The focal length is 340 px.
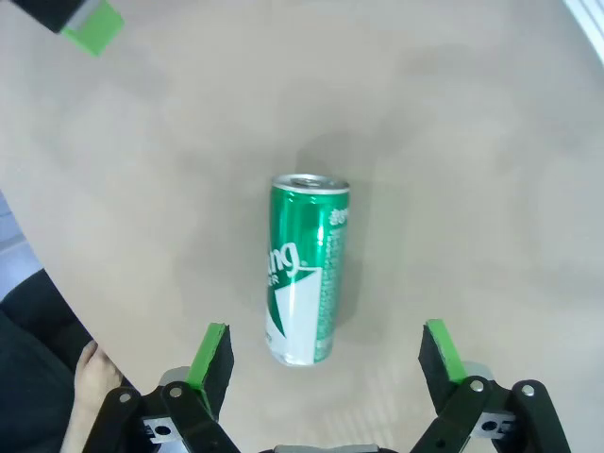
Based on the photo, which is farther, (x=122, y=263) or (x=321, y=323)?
(x=122, y=263)

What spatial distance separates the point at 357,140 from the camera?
0.754ft

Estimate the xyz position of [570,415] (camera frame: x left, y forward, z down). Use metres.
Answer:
(-0.298, 0.252, 0.203)

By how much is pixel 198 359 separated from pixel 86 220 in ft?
0.926

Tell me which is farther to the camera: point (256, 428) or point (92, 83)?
point (256, 428)

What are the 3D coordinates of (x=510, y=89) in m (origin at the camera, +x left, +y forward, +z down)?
(-0.145, 0.192, -0.099)

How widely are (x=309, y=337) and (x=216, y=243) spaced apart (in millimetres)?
111

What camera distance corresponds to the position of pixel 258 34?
221mm

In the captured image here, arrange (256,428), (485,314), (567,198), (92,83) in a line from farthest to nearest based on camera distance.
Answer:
(256,428), (92,83), (485,314), (567,198)

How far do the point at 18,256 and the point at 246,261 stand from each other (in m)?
2.265

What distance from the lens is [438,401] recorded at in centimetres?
10.3

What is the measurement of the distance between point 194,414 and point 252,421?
30.7cm

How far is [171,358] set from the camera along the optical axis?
341 mm

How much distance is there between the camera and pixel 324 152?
238 millimetres

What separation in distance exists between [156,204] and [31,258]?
80.13 inches

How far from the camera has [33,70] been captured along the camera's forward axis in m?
0.278

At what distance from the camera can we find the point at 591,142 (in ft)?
0.604

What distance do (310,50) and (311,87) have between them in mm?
27

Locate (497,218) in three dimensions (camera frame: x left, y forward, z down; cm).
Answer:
(-14.3, 22.1, -1.0)

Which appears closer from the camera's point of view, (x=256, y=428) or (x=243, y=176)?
(x=243, y=176)

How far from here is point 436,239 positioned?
0.237 meters

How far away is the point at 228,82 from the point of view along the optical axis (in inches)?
9.35

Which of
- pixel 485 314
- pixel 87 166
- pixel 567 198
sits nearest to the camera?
pixel 567 198
